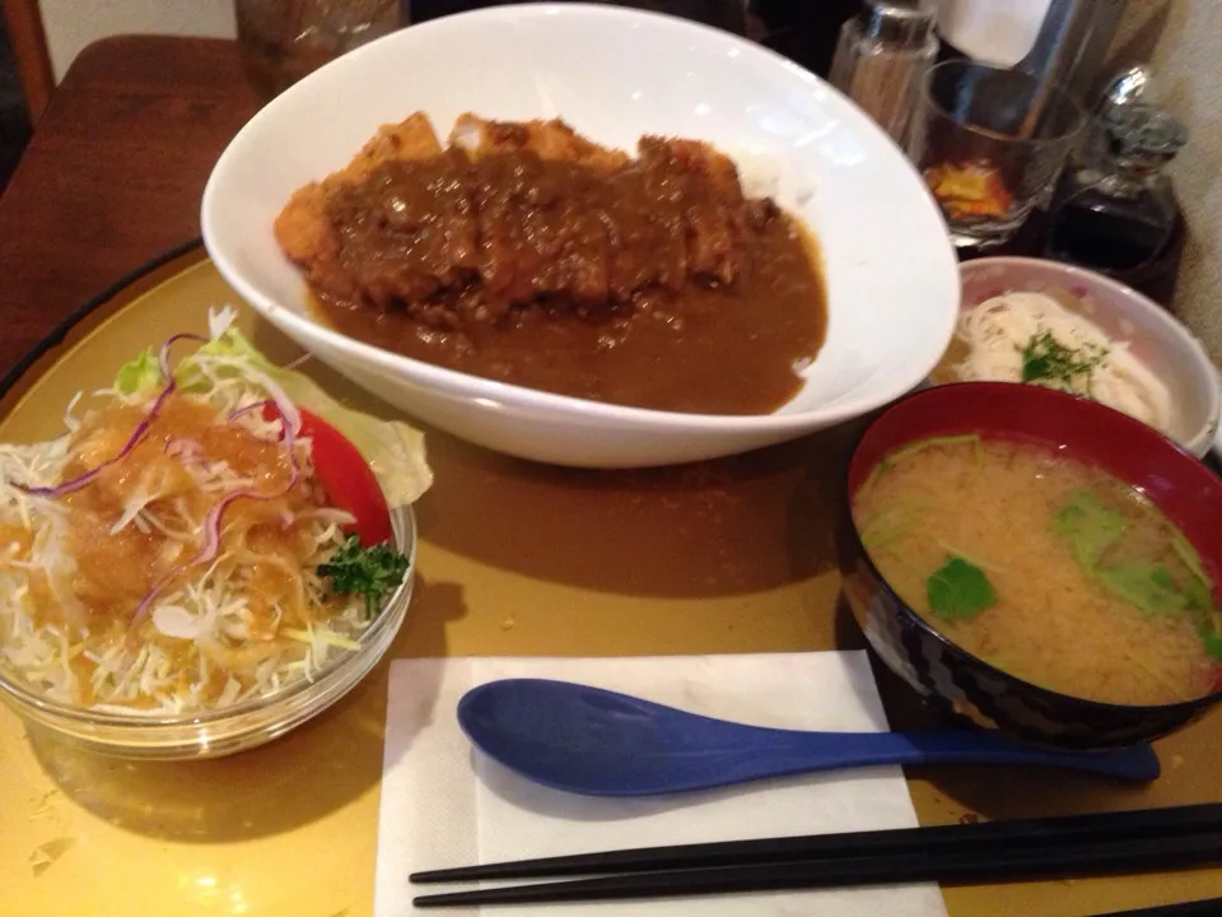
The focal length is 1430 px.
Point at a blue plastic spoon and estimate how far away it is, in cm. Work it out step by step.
Location: (708, 745)
Endpoints: (463, 730), (1156, 766)
Span in pixels = √((1156 - 463)² + (766 - 730)²) = 694 px
Physical span ≈ 20.0 cm
Distance = focal length × physical span / span in pixels = 1430 × 20.0 / 694 = 41.2 cm
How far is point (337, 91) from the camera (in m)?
0.552
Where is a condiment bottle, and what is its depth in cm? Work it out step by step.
Location: (1122, 195)
Endpoints: (1087, 266), (1162, 108)
Span in pixels = √((1162 - 1087)² + (266 - 108)²) = 175 px
Physical span ≈ 6.9 cm
Distance = focal length × physical span / span in pixels = 1430 × 6.9 / 175 = 56.4 cm
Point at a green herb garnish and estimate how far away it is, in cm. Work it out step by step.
Location: (365, 572)
Endpoints: (320, 566), (402, 577)
Span in pixels = √((402 - 320)² + (577 - 566)²) = 83 px
Physical span ≈ 2.4 cm
Distance = focal length × physical span / span in pixels = 1430 × 2.4 / 83 = 41.3 cm
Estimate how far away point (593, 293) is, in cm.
50.9
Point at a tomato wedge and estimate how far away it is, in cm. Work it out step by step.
Location: (345, 479)
Endpoints: (298, 409), (387, 540)
Span in pixels = √((387 - 298)² + (540 - 409)²) = 158 px
Physical span ≈ 4.8 cm
Distance = focal length × physical span / span in pixels = 1430 × 4.8 / 158 = 43.4 cm
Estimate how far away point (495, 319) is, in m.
0.515
